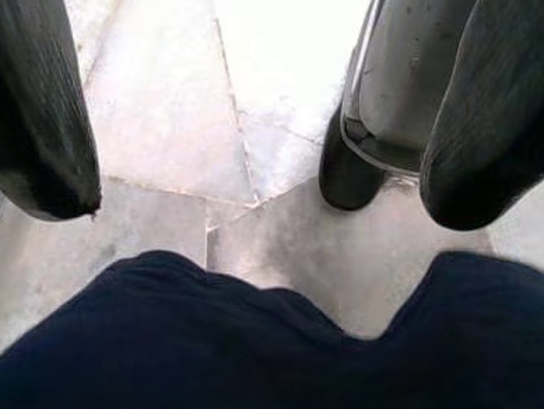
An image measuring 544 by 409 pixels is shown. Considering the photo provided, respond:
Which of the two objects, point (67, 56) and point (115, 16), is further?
point (115, 16)

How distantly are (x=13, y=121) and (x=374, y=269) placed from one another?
543mm

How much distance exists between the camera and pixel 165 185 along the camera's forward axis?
1.983 feet

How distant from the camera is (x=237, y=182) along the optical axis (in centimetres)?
60.3

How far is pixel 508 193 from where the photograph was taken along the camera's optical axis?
87 millimetres

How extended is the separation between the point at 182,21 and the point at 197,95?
8.5 centimetres

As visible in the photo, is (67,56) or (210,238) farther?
(210,238)

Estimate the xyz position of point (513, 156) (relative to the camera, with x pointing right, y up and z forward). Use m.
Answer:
(0.033, 0.006, 0.077)

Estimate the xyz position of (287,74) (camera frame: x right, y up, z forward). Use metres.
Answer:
(0.016, 0.138, 0.615)

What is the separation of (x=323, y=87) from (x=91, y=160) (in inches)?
21.04

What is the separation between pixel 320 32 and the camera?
0.62 meters

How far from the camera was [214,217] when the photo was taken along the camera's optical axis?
0.60 metres

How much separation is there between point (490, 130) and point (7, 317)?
62.3cm

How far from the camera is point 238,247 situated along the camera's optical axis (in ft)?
1.95

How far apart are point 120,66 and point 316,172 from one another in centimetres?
24.5

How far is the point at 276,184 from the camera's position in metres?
0.60

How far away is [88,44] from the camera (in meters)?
0.62

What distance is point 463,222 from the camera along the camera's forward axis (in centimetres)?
9.7

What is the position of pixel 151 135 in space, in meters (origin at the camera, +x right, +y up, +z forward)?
(-0.132, 0.075, 0.611)

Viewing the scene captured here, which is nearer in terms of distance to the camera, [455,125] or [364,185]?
[455,125]

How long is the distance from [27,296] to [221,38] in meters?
0.35
